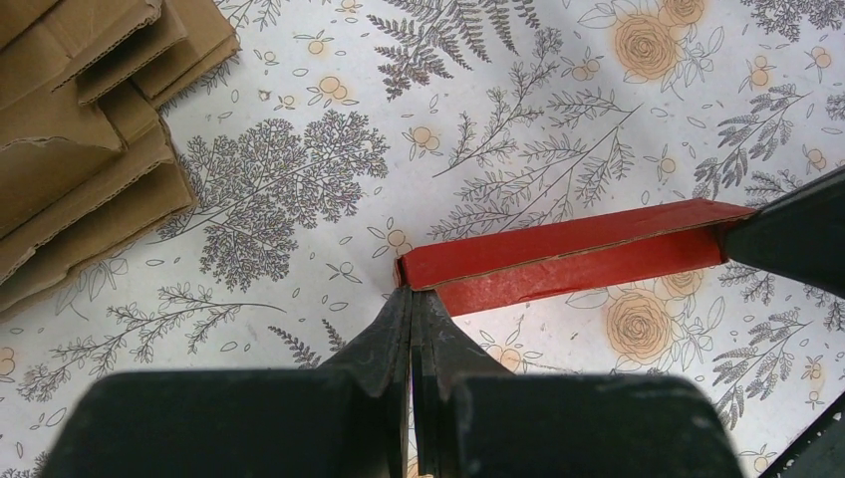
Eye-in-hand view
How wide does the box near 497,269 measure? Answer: It's about 2.7 centimetres across.
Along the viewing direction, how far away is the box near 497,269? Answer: It's roughly 13.9 centimetres from the lens.
